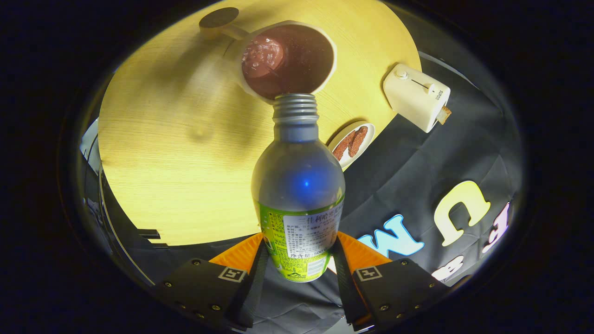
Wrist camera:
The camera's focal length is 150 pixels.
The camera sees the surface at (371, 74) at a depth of 10 inches.
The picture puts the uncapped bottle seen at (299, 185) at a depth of 3 inches.
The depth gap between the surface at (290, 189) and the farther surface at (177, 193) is 6 inches.
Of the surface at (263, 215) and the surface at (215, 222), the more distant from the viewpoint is the surface at (215, 222).
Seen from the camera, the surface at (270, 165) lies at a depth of 3 inches.
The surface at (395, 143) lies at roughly 23 inches from the camera.
